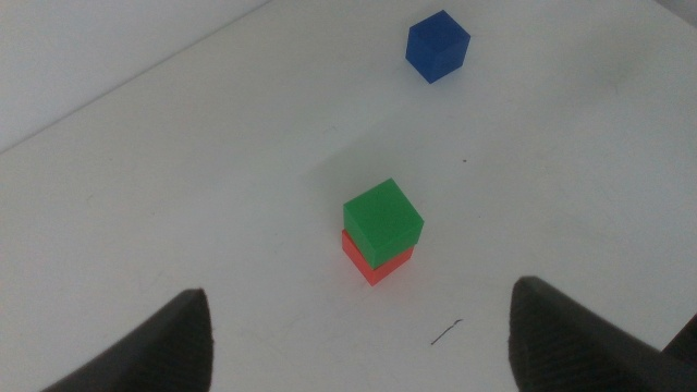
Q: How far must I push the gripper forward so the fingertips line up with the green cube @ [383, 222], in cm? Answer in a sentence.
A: To be level with the green cube @ [383, 222], the gripper must still advance 26.6 cm.
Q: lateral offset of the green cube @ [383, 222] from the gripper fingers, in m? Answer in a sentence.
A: Lining my fingers up with the green cube @ [383, 222] takes a sideways move of 0.025 m to the right.
